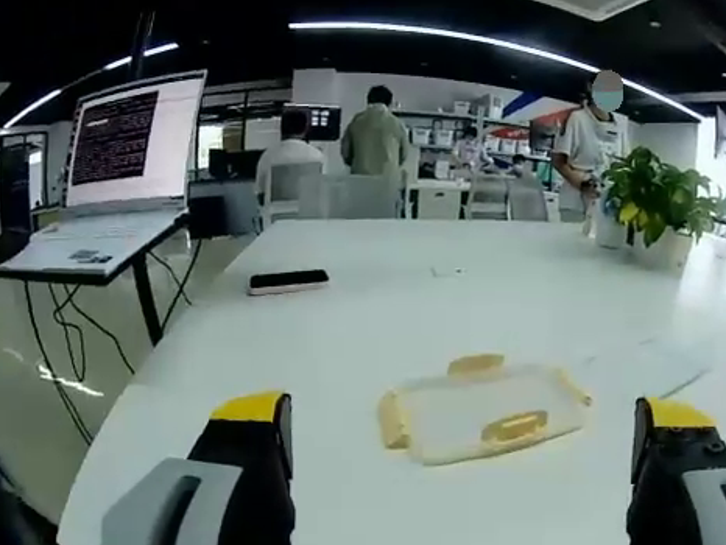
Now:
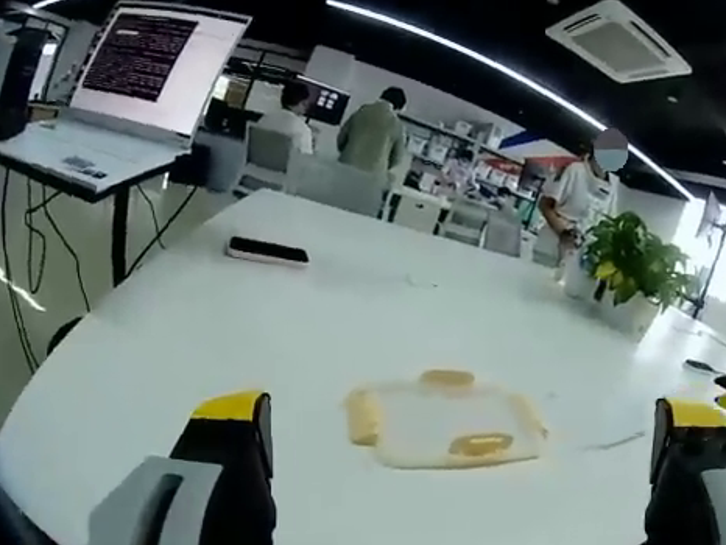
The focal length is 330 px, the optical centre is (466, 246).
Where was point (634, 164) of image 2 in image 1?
[637, 98]
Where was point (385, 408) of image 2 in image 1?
[416, 407]
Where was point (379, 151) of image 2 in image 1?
[385, 153]
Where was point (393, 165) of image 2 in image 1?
[403, 162]
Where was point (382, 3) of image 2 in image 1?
[344, 11]
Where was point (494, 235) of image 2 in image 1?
[519, 204]
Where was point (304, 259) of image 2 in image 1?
[324, 278]
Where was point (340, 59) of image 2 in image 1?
[322, 76]
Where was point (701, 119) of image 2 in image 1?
[690, 38]
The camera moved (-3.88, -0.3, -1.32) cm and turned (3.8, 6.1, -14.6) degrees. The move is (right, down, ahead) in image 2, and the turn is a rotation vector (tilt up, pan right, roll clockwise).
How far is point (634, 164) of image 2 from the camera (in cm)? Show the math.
In image 1: (637, 98)
Lens distortion: too large to triangulate
Estimated depth ≈ 520.4 cm
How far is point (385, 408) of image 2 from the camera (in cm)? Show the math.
In image 1: (416, 407)
Lens distortion: too large to triangulate
Estimated depth ≈ 27.5 cm
